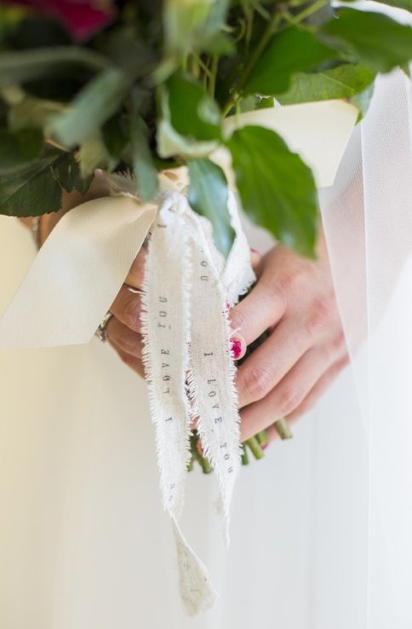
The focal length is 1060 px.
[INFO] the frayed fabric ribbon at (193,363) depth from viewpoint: 528 mm
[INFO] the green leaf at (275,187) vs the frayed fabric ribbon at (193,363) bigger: The frayed fabric ribbon
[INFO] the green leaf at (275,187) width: 29 mm
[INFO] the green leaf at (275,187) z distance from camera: 403 mm
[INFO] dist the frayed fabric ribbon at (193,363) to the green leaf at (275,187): 149 mm
